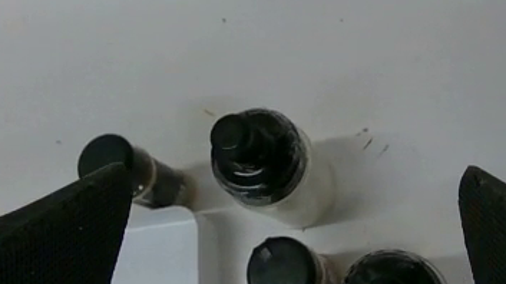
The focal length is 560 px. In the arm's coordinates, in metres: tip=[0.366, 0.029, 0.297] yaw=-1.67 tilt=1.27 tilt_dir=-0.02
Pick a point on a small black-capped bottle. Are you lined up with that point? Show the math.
Small black-capped bottle: pixel (265, 164)
Where the gripper would land if it went straight down: (383, 256)
Error right in the image: about -0.066 m
Error up in the image: about 0.054 m
Image right, in the arm's axes = (cos(yaw), sin(yaw)) = (cos(-1.67), sin(-1.67)) = (-0.099, -0.995)
Image up, in the arm's axes = (-sin(yaw), cos(yaw)) = (0.995, -0.099)
Move = error right * image right + error up * image up = -0.066 * (-0.099, -0.995) + 0.054 * (0.995, -0.099) = (0.060, 0.060) m
Goal = tip + move = (0.366, 0.029) + (0.060, 0.060) = (0.426, 0.089) m
Length of the move = sqrt(0.060^2 + 0.060^2) = 0.085 m
Lined up (within 0.02 m)? 0.085 >= 0.02, so no
